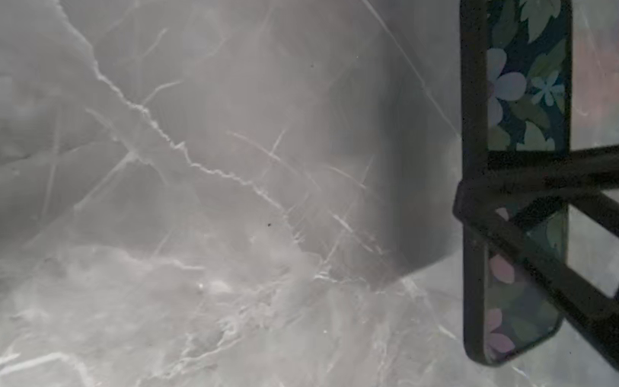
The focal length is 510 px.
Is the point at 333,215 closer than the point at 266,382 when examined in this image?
No

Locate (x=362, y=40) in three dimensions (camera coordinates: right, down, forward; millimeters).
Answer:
(21, -67, 266)

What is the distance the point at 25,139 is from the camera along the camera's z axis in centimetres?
13.9

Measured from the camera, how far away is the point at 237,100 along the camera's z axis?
0.669 ft

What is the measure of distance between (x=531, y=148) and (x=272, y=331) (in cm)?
12.8

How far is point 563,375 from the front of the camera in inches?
17.51

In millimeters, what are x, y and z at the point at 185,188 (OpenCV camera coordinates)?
(-46, -2, 183)

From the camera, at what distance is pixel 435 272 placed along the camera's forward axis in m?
0.311

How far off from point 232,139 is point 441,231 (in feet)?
0.522

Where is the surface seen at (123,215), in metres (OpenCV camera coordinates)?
(-0.063, 0.007, 0.163)

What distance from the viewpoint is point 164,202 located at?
0.176 metres

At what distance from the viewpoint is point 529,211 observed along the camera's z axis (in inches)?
9.63

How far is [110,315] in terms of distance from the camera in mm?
156

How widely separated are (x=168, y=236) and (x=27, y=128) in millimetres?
59

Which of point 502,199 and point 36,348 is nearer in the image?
point 36,348

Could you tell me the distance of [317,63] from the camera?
0.241 m

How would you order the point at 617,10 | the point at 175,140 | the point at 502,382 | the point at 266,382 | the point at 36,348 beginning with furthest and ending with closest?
the point at 617,10
the point at 502,382
the point at 266,382
the point at 175,140
the point at 36,348

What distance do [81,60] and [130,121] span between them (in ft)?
0.078

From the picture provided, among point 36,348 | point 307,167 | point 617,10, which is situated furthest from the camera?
point 617,10

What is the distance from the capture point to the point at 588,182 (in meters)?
0.193

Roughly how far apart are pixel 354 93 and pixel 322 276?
0.274 feet

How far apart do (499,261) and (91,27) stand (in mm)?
184

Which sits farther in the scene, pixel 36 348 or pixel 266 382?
pixel 266 382
